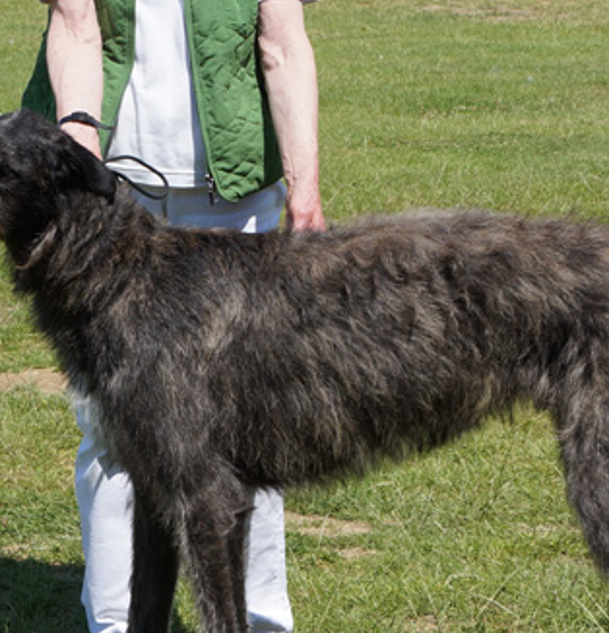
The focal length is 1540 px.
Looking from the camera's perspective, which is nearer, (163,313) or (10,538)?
(163,313)

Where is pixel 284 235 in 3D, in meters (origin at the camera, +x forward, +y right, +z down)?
(3.79, -0.05, -0.20)

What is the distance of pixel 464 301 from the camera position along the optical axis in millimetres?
3563

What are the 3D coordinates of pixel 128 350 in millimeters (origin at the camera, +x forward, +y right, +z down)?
(3652, -415, 80)

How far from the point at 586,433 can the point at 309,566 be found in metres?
1.73

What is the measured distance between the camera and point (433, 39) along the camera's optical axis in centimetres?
1655

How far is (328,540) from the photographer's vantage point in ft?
17.3

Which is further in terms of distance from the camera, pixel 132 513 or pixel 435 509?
pixel 435 509

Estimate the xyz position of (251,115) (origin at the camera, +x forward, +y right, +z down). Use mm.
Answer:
(4103, -143, -538)

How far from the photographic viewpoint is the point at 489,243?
3590 millimetres

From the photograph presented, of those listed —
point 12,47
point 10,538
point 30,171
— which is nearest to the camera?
point 30,171

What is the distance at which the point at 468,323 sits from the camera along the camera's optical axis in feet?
11.7

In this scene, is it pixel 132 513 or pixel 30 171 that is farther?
pixel 132 513

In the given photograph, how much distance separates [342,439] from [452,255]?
53 centimetres

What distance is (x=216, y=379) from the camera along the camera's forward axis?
3.66 meters

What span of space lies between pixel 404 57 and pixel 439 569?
36.0 ft

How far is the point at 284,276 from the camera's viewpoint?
3687 millimetres

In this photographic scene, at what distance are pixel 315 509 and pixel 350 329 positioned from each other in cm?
200

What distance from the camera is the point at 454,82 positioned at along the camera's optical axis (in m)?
13.9

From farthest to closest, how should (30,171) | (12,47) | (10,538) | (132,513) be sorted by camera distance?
1. (12,47)
2. (10,538)
3. (132,513)
4. (30,171)

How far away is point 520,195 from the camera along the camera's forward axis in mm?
9552

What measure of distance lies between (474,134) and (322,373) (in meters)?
8.17

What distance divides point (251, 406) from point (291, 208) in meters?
0.58
